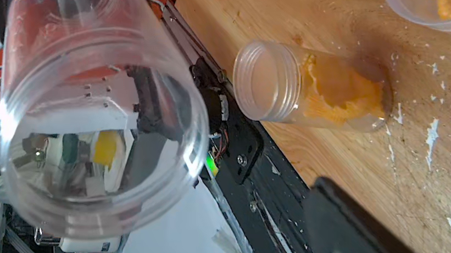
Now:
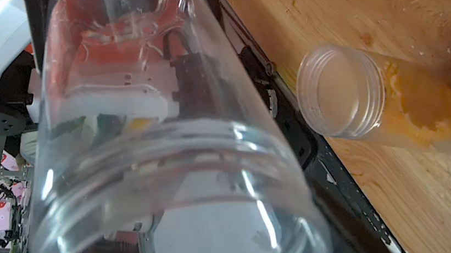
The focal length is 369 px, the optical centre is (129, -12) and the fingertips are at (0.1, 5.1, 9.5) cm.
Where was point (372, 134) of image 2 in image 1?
[296, 116]
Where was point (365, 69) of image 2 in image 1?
[283, 58]
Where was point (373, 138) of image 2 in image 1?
[299, 121]
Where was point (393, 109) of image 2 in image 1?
[310, 92]
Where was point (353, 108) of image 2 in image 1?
[275, 92]
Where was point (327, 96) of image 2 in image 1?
[257, 86]
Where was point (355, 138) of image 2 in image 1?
[281, 120]
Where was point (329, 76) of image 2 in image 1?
[258, 68]
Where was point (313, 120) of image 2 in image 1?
[247, 108]
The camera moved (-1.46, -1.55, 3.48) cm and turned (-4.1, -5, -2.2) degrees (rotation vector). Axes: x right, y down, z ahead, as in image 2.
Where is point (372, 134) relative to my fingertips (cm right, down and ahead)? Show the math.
Same point in image 1: (296, 116)
Lens distortion: small
With the camera's turn undone = (296, 116) rotated by (4.1, 5, 2.2) degrees = (327, 99)
Disparity in x = 327 - 372 = -45 px
Pixels from centre = 327 - 129 = 198 px
Depth = (focal length * move right - pixels from centre * move ahead) / disparity = (369 * (-1.46) - 198 * 3.48) / (-45) = (-538.74 - 689.04) / (-45) = -1227.78 / (-45) = 27.3 cm
Right of the camera ≈ 18.0 cm
Down from the camera ≈ 10.1 cm
Offset = (right, down, depth) - fingertips = (18.0, 10.1, 27.3) - (0.1, 5.1, 9.5) = (17.9, 5.0, 17.8) cm
Between the fingers? no
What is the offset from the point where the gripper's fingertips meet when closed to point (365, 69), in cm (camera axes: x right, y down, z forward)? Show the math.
Same point in image 1: (283, 58)
Lens distortion: small
With the camera's turn undone = (283, 58) rotated by (4.1, 5, 2.2) degrees = (318, 40)
Disparity in x = 318 - 365 = -47 px
Pixels from centre = 318 - 129 = 189 px
Depth = (focal length * move right - pixels from centre * move ahead) / disparity = (369 * (-1.46) - 189 * 3.48) / (-47) = (-538.74 - 657.72) / (-47) = -1196.46 / (-47) = 25.5 cm
Right of the camera ≈ 16.3 cm
Down from the camera ≈ 5.2 cm
Offset = (right, down, depth) - fingertips = (16.3, 5.2, 25.5) - (0.1, 5.1, 9.5) = (16.2, 0.1, 16.0) cm
Between the fingers? no
